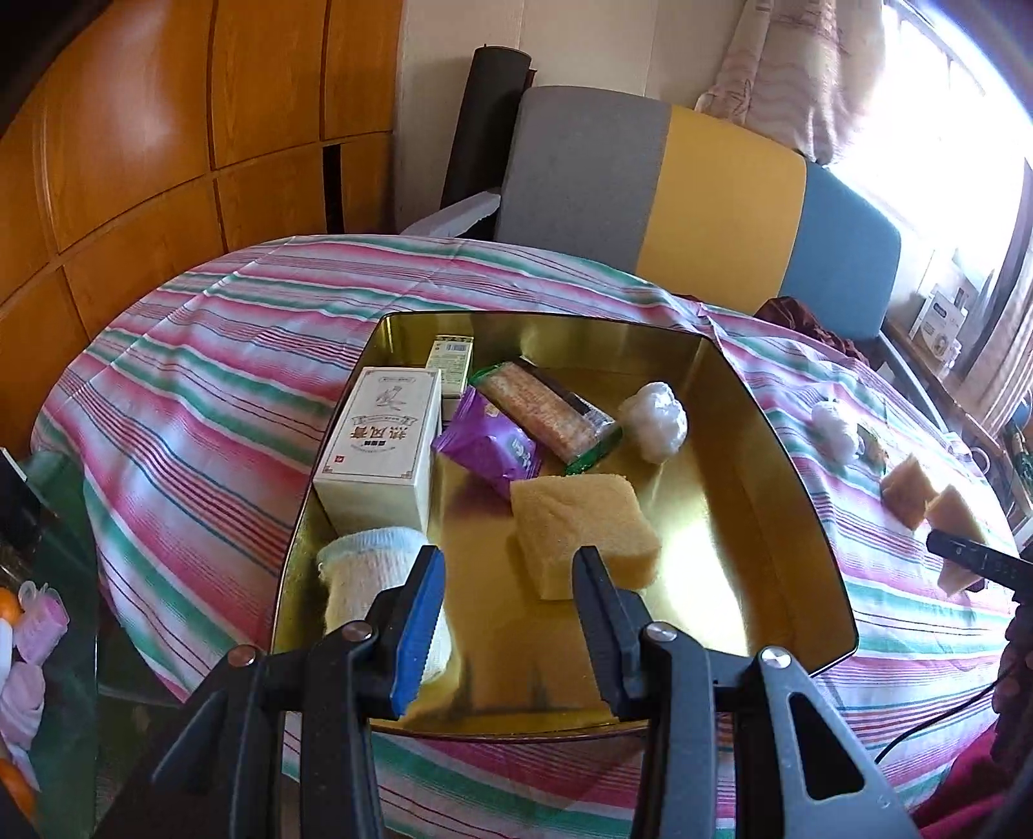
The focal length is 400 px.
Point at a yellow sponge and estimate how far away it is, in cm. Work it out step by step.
Location: (581, 528)
Opposite edges: (517, 543), (651, 525)
Size in pixels = sqrt((651 - 517)**2 + (543 - 525)**2) = 135 px
Physical size ~ 6.7 cm
Depth = focal length * physical size / size in pixels = 400 * 6.7 / 135 = 19.9 cm
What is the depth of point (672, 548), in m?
0.224
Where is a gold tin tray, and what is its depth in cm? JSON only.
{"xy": [775, 516], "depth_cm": 22.1}
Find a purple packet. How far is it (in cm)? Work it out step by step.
Location: (490, 444)
Opposite edges: (473, 473), (511, 421)
Size in pixels = sqrt((511 - 473)**2 + (473 - 421)**2) = 64 px
Physical size ~ 3.8 cm
Depth = focal length * physical size / size in pixels = 400 * 3.8 / 64 = 23.8 cm
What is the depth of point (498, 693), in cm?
16.3
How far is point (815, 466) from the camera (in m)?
0.277
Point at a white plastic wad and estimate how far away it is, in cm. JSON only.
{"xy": [656, 420], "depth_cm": 24.7}
